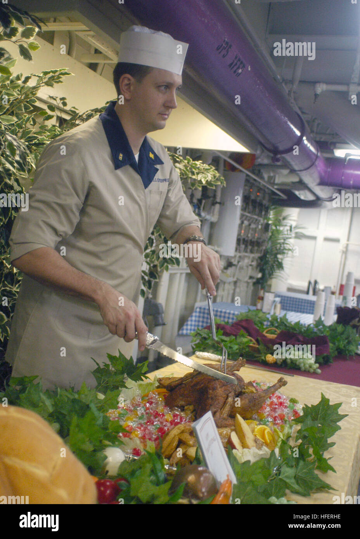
est. distance the man in khaki uniform at pixel (x=102, y=223) to the white paper cook hat at pixel (x=152, y=49) (m)	0.6
estimated 3D distance, the roasted turkey at pixel (x=217, y=394) to the carving knife at pixel (x=186, y=360) (m)	0.2
farther object (the white paper cook hat at pixel (x=152, y=49) | the carving knife at pixel (x=186, y=360))	white paper cook hat
